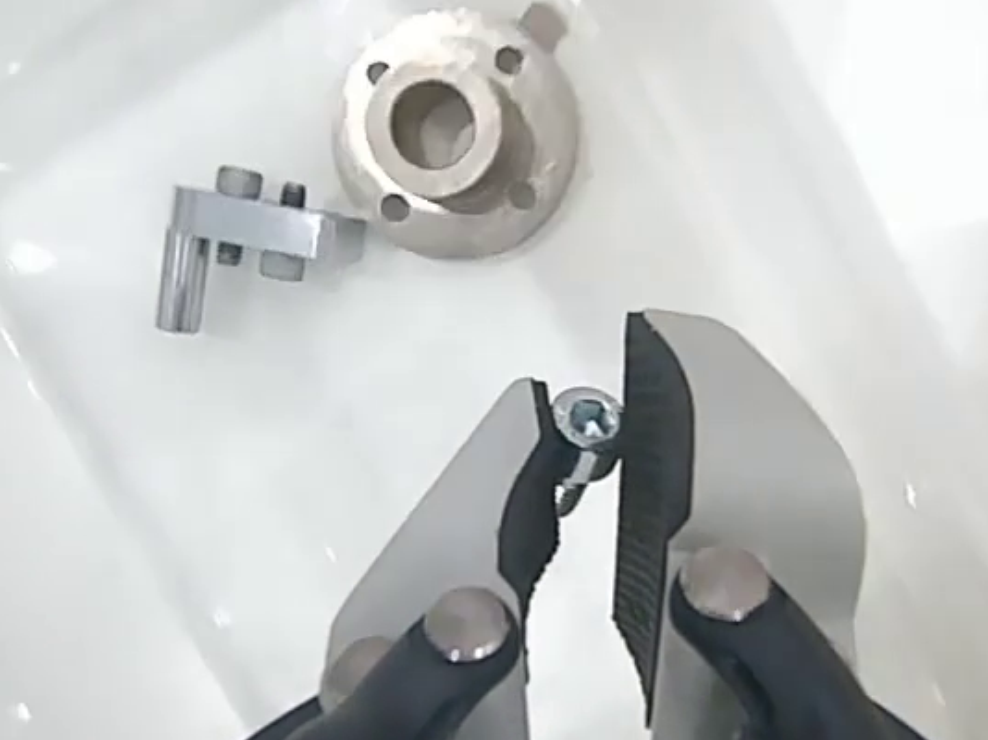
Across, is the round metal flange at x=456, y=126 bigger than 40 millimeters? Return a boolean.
true
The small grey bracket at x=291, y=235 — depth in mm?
approx. 200 millimeters
